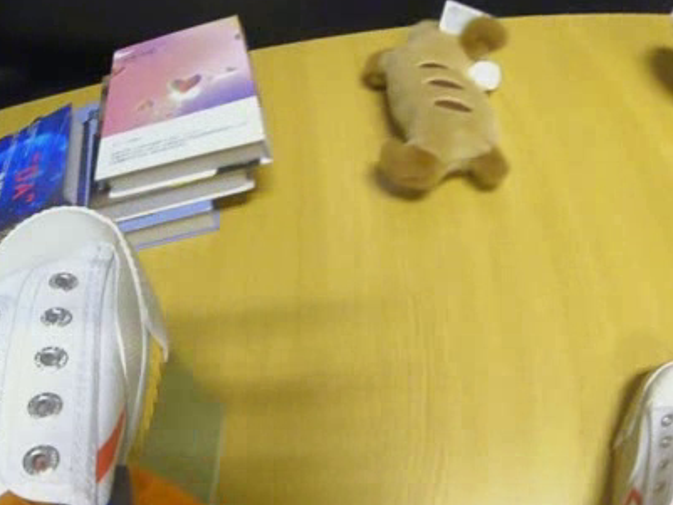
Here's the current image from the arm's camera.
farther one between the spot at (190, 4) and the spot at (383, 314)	The spot at (190, 4).
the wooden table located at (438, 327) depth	425 millimetres.
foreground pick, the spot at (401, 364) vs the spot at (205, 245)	The spot at (401, 364).
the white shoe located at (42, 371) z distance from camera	133 millimetres.
